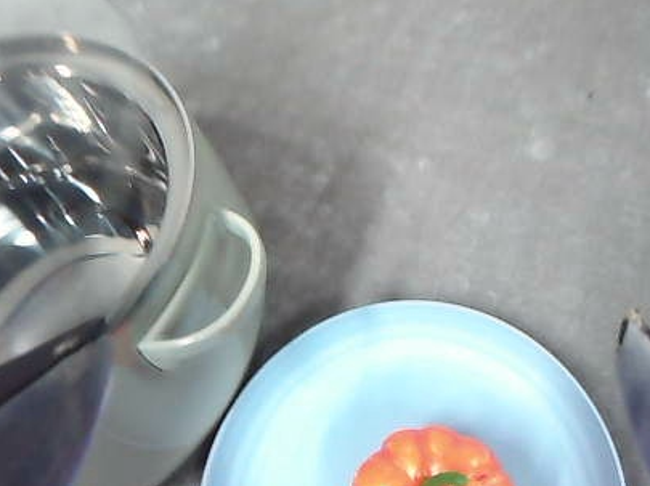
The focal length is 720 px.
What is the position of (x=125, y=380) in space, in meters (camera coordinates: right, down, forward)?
(-0.081, 0.056, 0.305)

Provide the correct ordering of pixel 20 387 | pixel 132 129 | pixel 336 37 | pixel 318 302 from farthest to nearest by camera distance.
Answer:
1. pixel 336 37
2. pixel 318 302
3. pixel 132 129
4. pixel 20 387

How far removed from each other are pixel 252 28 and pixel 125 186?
0.20 metres

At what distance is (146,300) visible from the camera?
11.70 inches

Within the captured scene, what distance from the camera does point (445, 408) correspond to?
0.38 meters

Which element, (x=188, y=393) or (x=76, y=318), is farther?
(x=76, y=318)

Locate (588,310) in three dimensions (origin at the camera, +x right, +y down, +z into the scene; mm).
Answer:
(144, 37, 392)

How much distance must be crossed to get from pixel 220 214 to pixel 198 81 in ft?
0.81

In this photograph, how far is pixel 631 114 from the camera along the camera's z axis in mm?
451

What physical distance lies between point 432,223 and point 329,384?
11.7 cm

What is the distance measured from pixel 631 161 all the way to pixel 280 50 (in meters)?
0.27

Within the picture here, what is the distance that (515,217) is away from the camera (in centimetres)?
43.0

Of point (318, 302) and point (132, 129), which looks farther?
point (318, 302)

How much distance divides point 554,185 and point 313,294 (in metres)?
0.16

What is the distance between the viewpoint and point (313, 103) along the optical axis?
0.51m

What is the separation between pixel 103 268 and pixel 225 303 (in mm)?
154

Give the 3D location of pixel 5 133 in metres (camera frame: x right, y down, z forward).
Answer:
(-0.177, -0.061, 0.412)

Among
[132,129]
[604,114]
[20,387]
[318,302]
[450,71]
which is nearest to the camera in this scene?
[20,387]

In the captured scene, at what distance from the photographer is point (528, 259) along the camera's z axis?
1.358 ft

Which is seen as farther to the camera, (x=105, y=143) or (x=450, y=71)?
(x=450, y=71)

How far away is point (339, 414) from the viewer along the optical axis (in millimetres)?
388

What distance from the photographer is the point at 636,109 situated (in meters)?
0.45

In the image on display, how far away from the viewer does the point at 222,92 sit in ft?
1.75
